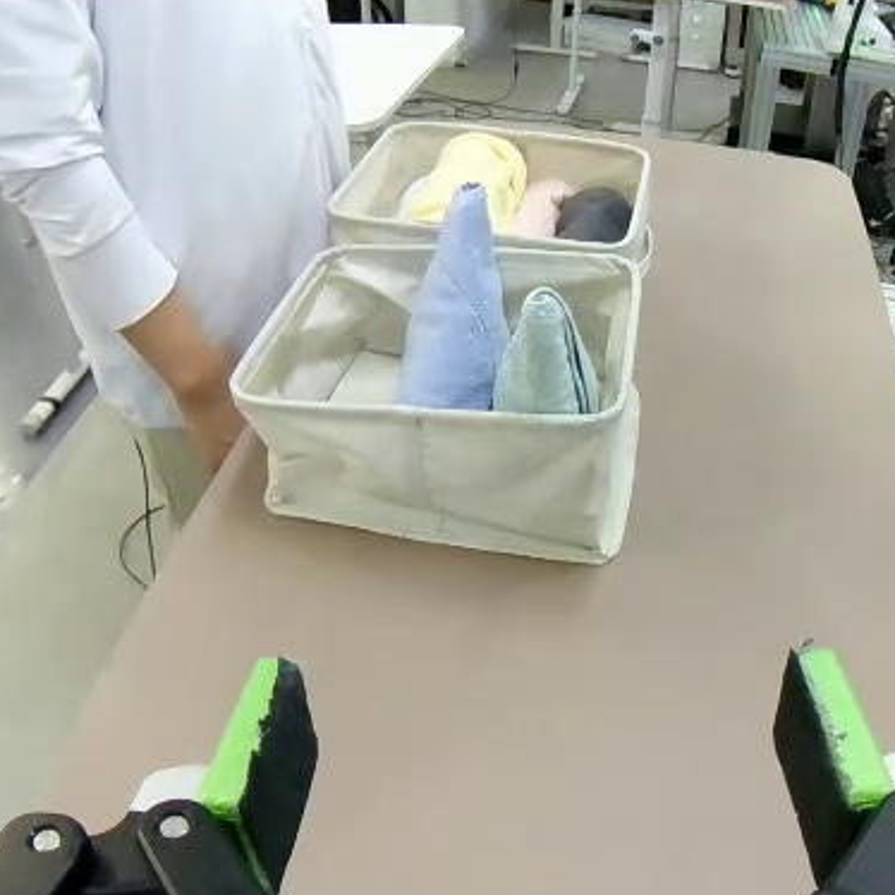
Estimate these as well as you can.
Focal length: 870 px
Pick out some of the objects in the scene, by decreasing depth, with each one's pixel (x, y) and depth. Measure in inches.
- pink cloth: [539, 211]; 34.3 in
- dark gray cloth: [594, 214]; 33.7 in
- yellow cloth: [489, 161]; 33.6 in
- beige fabric storage bin: [364, 209]; 32.8 in
- beige fabric storage bin: [319, 386]; 29.4 in
- blue folded cloth: [458, 331]; 25.1 in
- light green folded cloth: [546, 367]; 21.2 in

